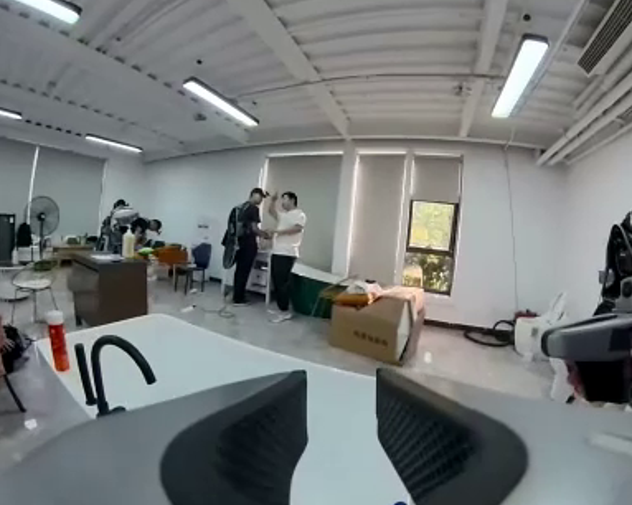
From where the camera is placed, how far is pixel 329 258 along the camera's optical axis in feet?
13.47

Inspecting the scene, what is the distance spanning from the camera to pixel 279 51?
1.89 meters

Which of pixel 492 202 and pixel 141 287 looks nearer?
pixel 141 287

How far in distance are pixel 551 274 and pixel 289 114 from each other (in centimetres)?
458.9

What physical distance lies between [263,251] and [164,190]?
3407 mm

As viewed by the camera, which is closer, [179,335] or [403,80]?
[179,335]

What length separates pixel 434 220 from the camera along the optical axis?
3.53m

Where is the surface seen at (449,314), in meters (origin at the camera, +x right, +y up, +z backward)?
(1.966, -0.931, -3.297)

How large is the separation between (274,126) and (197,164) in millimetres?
2247

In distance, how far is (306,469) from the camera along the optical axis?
56.1 cm

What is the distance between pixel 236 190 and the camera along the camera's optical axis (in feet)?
15.51

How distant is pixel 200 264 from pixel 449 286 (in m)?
4.10

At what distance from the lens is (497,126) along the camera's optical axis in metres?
2.75

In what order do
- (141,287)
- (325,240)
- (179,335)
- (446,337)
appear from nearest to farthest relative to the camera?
(179,335), (141,287), (446,337), (325,240)

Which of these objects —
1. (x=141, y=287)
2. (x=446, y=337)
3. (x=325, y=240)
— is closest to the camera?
(x=141, y=287)

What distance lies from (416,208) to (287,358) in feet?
10.79

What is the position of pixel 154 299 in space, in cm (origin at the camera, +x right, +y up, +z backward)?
(-237.8, -68.3, -333.4)

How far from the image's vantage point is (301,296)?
11.337ft

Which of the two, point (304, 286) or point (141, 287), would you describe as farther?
point (304, 286)

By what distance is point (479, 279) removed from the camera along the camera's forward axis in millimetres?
3124

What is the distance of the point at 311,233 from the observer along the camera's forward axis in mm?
4254

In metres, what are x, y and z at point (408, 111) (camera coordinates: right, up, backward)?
(1.247, 1.975, -3.015)

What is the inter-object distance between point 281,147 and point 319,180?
1.06 metres
